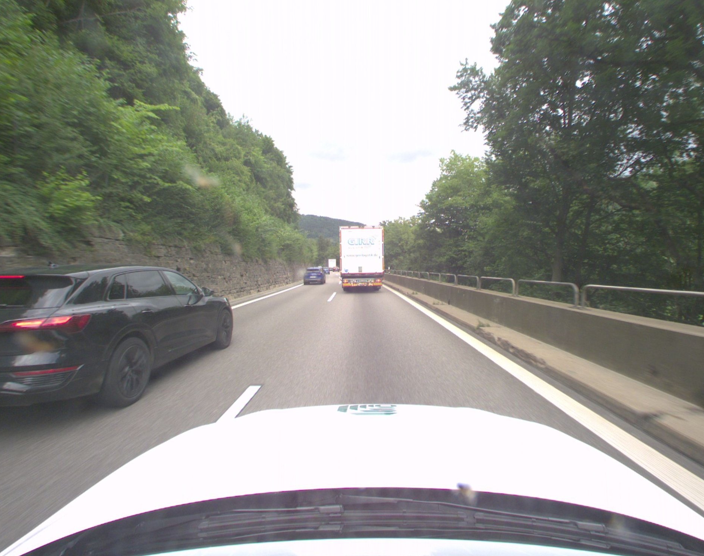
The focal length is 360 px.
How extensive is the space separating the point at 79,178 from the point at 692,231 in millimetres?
25078

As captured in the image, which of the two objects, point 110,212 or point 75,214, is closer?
point 75,214

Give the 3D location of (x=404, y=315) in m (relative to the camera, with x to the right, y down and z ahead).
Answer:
(1.67, 1.17, 11.50)

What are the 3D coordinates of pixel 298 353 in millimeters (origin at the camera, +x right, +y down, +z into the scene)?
(-953, 1324, 6535)

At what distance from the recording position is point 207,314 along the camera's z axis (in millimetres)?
6499

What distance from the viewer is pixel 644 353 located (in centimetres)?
414

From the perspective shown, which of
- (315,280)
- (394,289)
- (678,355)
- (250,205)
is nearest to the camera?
(678,355)

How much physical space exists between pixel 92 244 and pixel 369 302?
998 cm

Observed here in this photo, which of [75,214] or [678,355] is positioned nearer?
[678,355]

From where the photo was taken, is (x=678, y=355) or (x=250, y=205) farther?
(x=250, y=205)

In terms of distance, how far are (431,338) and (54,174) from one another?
30.1ft

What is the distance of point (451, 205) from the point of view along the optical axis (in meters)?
29.3

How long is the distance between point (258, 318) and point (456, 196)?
23.2 metres

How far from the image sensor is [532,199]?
16799mm

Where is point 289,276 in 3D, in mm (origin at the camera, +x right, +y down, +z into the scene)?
(-5872, -124, 34634)

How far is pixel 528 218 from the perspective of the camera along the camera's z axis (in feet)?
60.6

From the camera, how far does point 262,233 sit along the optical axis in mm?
25690

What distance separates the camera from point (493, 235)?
71.2 ft

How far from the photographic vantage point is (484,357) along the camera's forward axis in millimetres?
6052

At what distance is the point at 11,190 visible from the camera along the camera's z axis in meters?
7.05

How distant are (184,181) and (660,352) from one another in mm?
13764

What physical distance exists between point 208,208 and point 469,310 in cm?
1214

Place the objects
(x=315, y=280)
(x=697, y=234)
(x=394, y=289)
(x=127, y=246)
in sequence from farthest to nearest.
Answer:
(x=315, y=280) > (x=394, y=289) > (x=697, y=234) > (x=127, y=246)
